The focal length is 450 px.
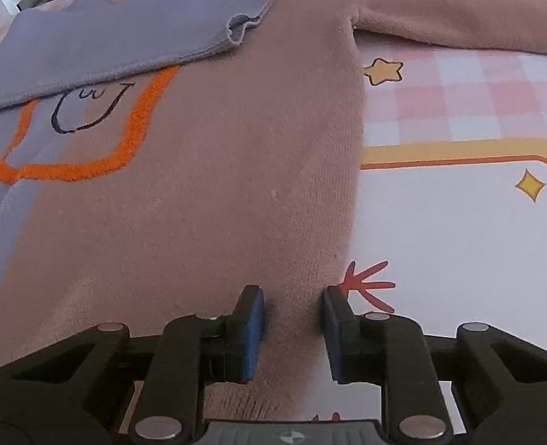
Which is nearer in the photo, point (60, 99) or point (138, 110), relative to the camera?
point (138, 110)

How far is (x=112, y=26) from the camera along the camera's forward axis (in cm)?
34.6

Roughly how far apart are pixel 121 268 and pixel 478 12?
0.25 m

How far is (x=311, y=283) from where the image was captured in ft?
0.56

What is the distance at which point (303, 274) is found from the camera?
175 mm

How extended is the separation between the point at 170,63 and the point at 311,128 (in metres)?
0.13

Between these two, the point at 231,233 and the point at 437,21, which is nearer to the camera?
the point at 231,233

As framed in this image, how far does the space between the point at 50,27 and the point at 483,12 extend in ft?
1.30

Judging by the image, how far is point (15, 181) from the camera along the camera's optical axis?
0.27 m

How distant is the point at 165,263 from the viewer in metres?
0.20

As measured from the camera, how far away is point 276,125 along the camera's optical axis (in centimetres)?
23.0

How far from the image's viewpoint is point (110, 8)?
1.245 ft

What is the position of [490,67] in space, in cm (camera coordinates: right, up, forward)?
(12.5, 8.8, 22.7)

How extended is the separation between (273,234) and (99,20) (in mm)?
301

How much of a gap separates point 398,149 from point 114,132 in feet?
0.57

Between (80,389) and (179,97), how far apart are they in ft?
0.75

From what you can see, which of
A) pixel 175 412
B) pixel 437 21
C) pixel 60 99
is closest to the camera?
pixel 175 412

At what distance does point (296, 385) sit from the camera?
14.1 cm

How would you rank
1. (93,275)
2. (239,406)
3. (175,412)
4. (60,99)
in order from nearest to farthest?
(175,412)
(239,406)
(93,275)
(60,99)

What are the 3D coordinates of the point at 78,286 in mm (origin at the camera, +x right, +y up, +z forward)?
(-95, -32, 203)

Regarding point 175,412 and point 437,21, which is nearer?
point 175,412

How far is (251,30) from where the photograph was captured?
0.29 m

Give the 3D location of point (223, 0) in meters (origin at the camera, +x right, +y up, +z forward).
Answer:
(-0.040, 0.171, 0.318)
